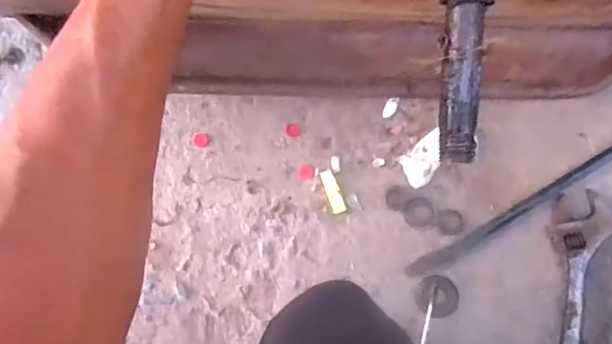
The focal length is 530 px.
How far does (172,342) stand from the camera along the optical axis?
0.694m

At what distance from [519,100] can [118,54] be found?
0.554 meters

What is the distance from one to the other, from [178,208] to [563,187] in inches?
19.14

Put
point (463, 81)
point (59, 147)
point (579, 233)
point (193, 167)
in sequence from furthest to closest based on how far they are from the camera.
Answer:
1. point (193, 167)
2. point (579, 233)
3. point (463, 81)
4. point (59, 147)

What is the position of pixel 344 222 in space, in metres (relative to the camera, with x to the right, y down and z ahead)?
(0.049, 0.065, 0.682)

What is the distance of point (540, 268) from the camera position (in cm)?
64.7

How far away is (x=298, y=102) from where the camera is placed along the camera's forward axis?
69.7 cm

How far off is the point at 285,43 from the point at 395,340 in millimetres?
372

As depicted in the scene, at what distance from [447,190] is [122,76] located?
50.6 centimetres

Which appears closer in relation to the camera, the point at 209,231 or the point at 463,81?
the point at 463,81

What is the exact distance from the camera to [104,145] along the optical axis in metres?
0.232

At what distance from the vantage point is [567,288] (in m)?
0.635

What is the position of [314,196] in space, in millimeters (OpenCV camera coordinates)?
(11, 32, 688)

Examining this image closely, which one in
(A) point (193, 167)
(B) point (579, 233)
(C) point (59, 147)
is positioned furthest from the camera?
(A) point (193, 167)

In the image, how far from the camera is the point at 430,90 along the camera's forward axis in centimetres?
66.0

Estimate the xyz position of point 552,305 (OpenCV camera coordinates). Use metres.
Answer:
(0.295, 0.160, 0.639)

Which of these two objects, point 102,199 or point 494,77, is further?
point 494,77

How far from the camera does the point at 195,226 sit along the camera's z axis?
2.290 feet

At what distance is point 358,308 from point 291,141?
27.1 cm

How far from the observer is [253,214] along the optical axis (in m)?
0.695

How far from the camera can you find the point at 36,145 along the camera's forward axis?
0.224 metres

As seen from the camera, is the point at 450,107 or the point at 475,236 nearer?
the point at 450,107

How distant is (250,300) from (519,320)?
0.333 metres
